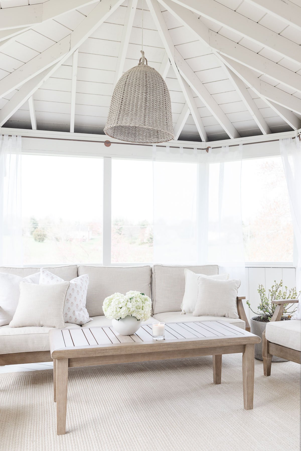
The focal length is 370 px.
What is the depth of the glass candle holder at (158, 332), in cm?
252.0
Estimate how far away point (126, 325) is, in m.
2.61
